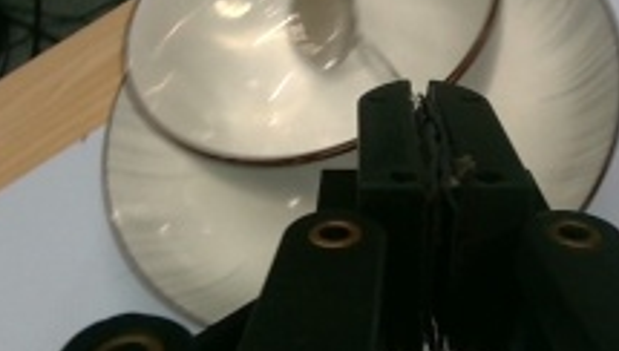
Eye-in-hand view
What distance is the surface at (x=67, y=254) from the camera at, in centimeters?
26.0 cm
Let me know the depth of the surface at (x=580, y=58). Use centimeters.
19.4 cm
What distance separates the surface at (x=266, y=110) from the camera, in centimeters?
21.4 cm
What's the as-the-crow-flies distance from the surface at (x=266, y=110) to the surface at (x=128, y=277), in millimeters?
86 mm
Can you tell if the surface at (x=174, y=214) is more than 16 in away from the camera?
no
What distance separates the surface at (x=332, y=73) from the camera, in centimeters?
21.2 cm
